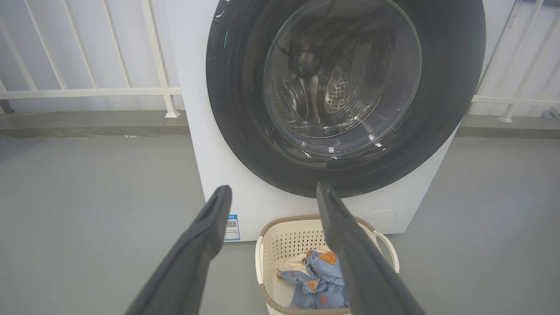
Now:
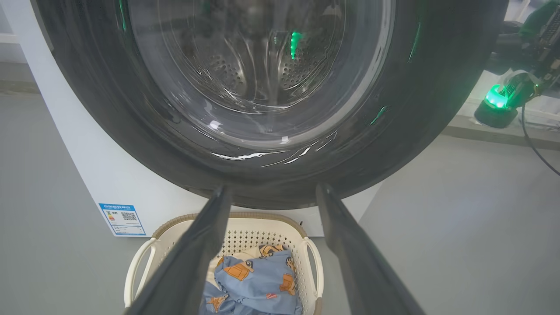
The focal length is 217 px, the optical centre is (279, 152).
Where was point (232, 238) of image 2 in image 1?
[310, 237]
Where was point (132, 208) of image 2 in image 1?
[235, 217]
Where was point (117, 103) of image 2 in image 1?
[247, 139]
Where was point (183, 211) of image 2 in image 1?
[276, 216]
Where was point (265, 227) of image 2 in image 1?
hidden
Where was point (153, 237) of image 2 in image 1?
[261, 236]
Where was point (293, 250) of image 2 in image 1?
hidden
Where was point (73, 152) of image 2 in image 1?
[203, 176]
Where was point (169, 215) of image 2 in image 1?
[261, 221]
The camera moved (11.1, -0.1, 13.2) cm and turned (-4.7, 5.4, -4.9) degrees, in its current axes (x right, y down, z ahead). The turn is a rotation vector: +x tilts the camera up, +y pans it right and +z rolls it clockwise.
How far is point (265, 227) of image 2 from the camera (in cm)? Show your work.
Match in image 1: hidden, so can't triangulate
Estimated depth ~ 44.9 cm
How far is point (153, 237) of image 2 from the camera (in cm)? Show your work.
Match in image 1: (261, 236)
Lens distortion: small
With the camera's turn undone = (261, 236) rotated by (4.7, -5.4, 4.9) degrees = (235, 214)
Shift in x = 235 - 153 = 82 px
Pixels from centre = 235 - 279 = -44 px
Depth = (focal length * move right - pixels from centre * move ahead) / shift = (217 * 11.1 - (-44) * 13.2) / 82 = (2408.7 - (-580.8)) / 82 = 2989.5 / 82 = 36.5 cm
